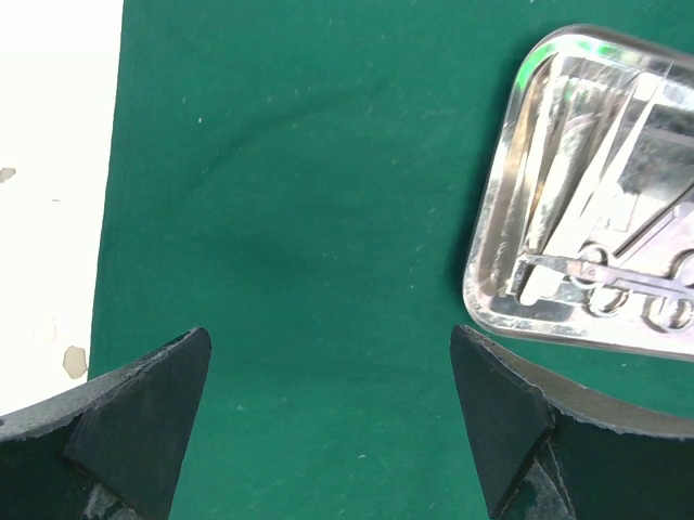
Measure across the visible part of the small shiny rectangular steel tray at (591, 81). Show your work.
Physical span ≈ 17.2 cm
Opposite edges: (575, 343), (615, 34)
Apparent span = sqrt((615 - 575)^2 + (343 - 34)^2) = 312 px
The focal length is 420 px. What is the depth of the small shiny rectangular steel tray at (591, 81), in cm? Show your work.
Depth = focal length * physical span / apparent span = 420 * 17.2 / 312 = 23.2 cm
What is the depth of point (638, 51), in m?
0.22
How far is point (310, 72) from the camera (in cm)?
19.9
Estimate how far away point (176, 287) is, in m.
0.21
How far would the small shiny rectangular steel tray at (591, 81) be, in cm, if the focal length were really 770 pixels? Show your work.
Depth = focal length * physical span / apparent span = 770 * 17.2 / 312 = 42.4 cm
